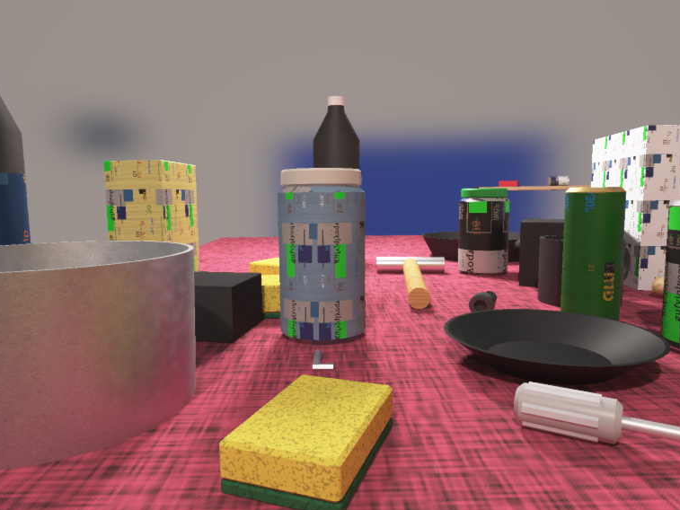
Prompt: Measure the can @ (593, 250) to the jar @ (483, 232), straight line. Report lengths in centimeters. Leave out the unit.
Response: 30.6

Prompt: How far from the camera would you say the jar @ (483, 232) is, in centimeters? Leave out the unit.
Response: 77.4

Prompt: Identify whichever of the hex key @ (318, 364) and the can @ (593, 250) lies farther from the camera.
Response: can

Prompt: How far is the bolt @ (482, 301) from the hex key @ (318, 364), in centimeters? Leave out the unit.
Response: 23.2

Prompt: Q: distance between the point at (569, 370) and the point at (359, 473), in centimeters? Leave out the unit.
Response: 16.4

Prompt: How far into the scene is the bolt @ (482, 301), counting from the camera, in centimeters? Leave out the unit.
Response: 52.6

